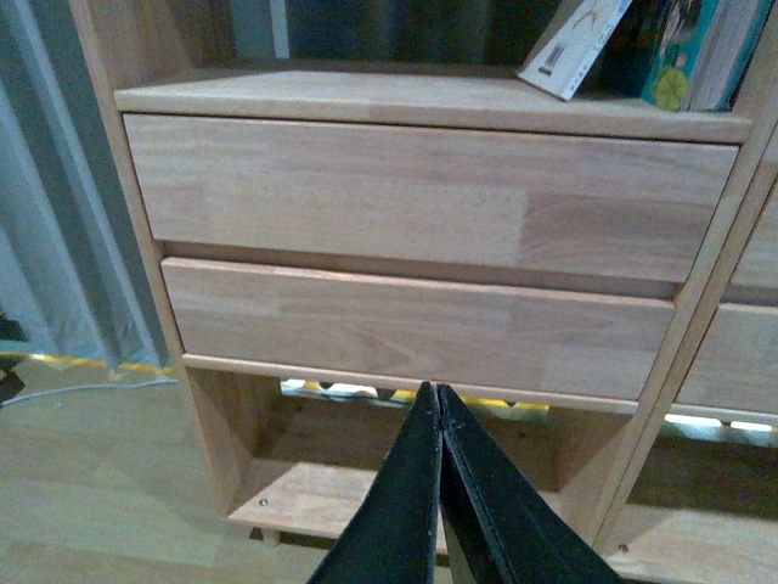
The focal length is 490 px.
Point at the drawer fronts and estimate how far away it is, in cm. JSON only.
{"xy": [413, 195], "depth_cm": 45.0}
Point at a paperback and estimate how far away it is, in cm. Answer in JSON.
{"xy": [574, 49], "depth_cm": 44.4}
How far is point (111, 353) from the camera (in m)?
1.221
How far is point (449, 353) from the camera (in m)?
0.544
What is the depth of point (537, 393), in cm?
55.8
